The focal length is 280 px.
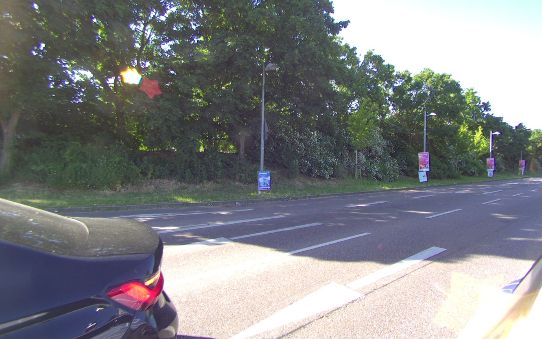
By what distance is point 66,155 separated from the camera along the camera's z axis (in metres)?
12.1

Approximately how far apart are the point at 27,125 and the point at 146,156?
6.41 meters

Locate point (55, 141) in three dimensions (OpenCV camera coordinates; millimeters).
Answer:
(-9130, -1000, 12058)

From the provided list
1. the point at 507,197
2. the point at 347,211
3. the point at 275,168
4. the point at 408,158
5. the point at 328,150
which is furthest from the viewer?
the point at 408,158

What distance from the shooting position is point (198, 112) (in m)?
13.7

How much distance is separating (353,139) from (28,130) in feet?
74.5

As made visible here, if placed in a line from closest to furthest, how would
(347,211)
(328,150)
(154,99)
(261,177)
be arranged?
(347,211) < (154,99) < (261,177) < (328,150)

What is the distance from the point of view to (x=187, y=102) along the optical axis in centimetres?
1326

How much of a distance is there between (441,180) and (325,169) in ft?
45.6

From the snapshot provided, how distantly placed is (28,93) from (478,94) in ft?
198

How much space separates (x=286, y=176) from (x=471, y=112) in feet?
154

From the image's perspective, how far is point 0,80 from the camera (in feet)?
30.4

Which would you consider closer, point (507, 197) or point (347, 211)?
point (347, 211)

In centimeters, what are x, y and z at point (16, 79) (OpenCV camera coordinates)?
(-854, -285, 954)

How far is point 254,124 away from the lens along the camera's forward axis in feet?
47.9

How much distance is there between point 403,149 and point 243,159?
21.4 meters

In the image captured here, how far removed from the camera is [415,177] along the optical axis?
2898cm

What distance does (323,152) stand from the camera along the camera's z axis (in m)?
21.9

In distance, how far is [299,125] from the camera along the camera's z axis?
2271cm

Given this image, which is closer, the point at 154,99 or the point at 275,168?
the point at 154,99

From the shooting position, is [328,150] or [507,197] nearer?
[507,197]

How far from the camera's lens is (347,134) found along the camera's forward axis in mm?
26237

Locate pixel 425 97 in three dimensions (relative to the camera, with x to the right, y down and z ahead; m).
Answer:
(14.98, -6.25, 26.56)
